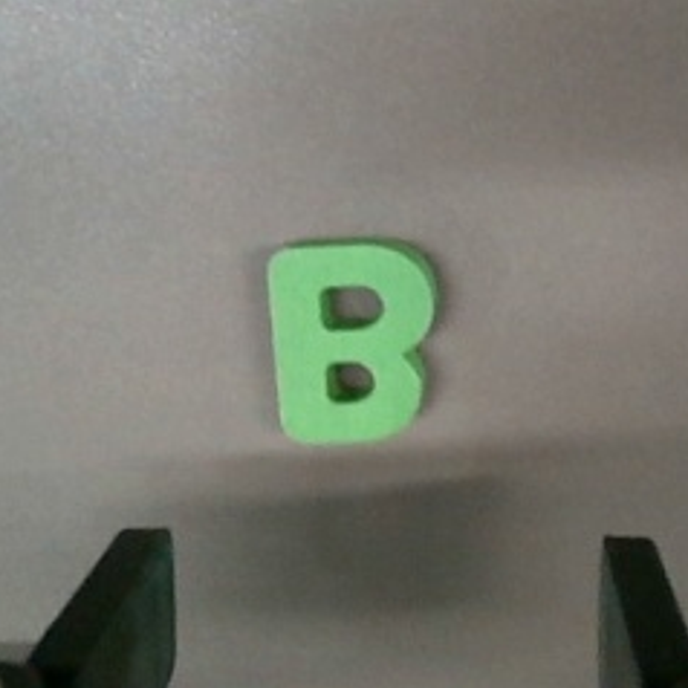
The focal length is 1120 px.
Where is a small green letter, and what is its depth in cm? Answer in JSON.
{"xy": [351, 371], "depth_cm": 17.9}
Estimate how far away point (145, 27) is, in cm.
17.2
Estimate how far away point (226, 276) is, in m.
0.178
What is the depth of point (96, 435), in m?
0.183
